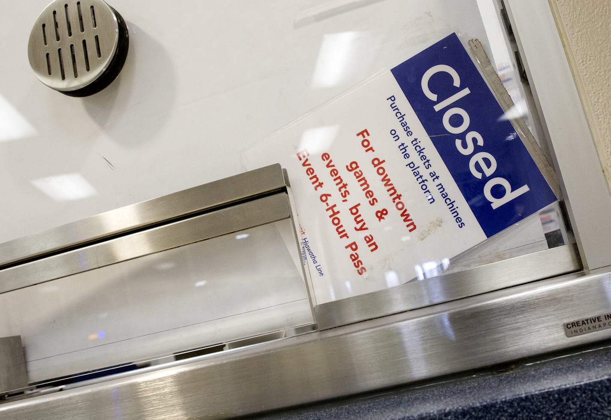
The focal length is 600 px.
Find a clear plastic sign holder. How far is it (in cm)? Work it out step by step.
Location: (409, 187)
Endpoints: (247, 165), (555, 175)
Size in pixels = √((555 - 247)² + (175 - 165)²) = 308 px
Real size ≈ 34.0 cm
Depth = focal length × real size / size in pixels = 600 × 34.0 / 308 = 66.2 cm
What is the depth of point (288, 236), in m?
0.697
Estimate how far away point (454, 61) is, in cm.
67.1
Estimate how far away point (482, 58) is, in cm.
66.6
